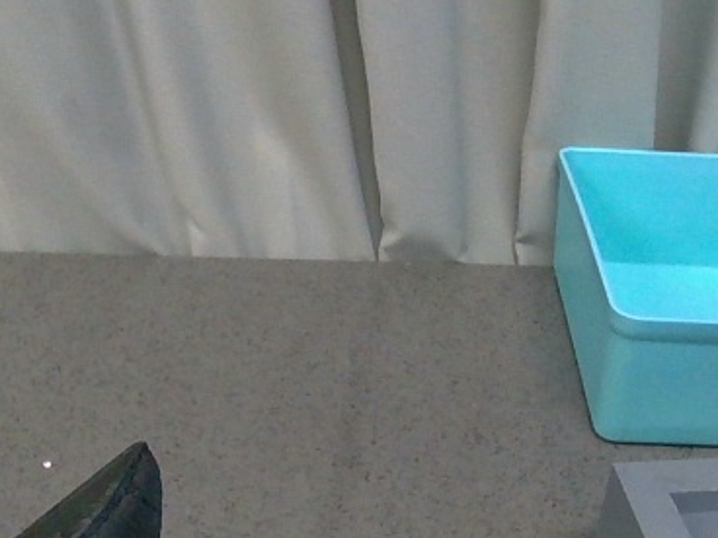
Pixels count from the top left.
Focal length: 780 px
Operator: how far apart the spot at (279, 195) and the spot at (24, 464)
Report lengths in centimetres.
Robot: 29.2
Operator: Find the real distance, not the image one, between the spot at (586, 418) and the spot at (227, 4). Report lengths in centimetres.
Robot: 38.7
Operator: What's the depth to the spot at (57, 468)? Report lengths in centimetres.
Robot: 46.2
